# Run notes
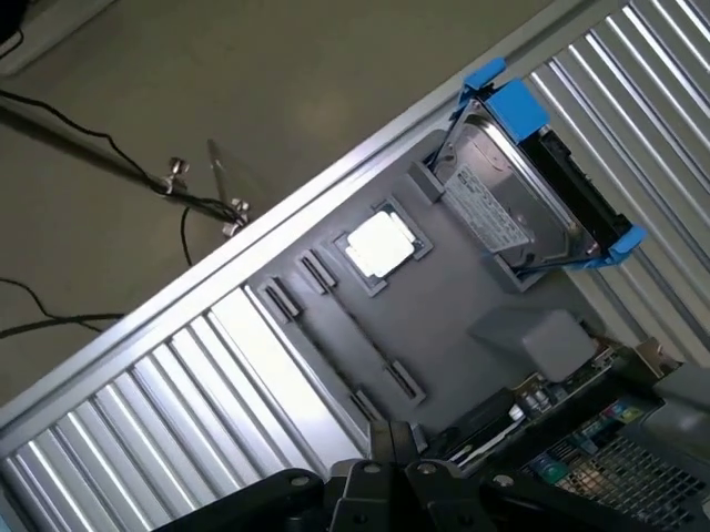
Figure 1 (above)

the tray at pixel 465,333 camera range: 34.9 centimeters
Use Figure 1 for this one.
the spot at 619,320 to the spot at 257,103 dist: 115.6 centimeters
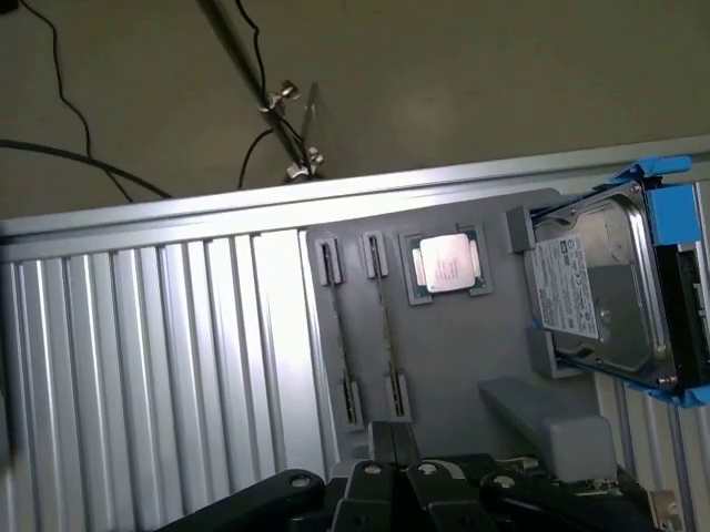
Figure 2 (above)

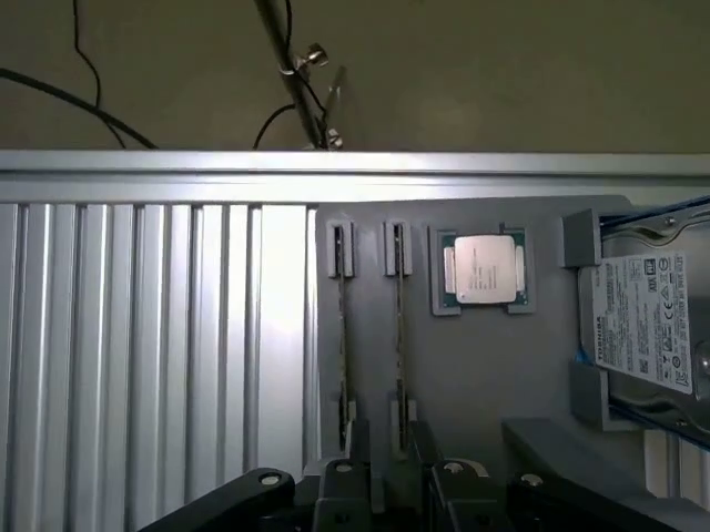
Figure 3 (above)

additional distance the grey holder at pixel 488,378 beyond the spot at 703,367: 10.4 centimeters
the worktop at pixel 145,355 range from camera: 29.7 centimeters
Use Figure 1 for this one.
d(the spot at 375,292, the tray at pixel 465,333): 8.0 centimeters
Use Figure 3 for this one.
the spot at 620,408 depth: 23.6 centimeters
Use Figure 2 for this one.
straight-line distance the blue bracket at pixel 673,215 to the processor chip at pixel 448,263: 15.8 centimeters
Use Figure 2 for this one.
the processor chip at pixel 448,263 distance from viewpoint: 33.3 centimeters
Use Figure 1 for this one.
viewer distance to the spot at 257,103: 125.8 centimeters
